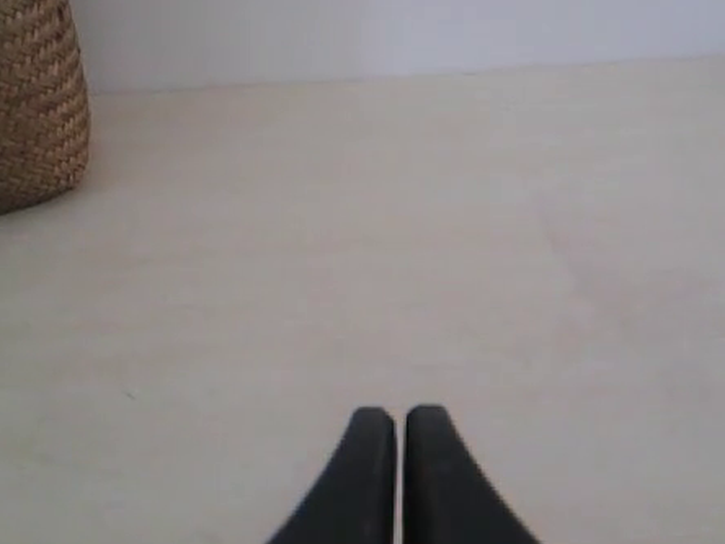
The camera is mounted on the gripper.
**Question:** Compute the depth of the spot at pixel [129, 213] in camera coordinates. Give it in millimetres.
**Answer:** 520 millimetres.

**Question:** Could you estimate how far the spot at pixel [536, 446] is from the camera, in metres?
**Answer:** 0.341 metres.

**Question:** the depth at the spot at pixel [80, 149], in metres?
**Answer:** 0.531 metres.

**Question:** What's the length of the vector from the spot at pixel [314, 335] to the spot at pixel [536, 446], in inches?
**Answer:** 5.0 inches.

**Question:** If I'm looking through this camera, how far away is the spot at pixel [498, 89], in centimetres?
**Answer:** 63.9 centimetres.

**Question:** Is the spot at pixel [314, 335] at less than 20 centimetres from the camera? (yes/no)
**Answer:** No.

